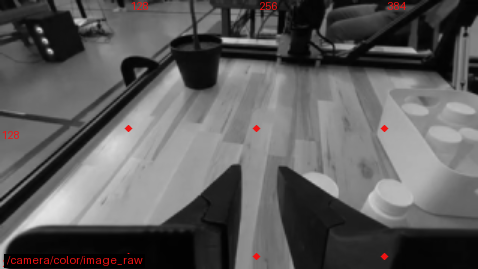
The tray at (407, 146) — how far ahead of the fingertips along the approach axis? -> The tray at (407, 146) lies ahead of the gripper tips, along the gripper axis, by 21.3 cm.
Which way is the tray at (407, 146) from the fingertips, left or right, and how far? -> Centering the tool tip on the tray at (407, 146) calls for a sideways translation of 22.0 cm right.
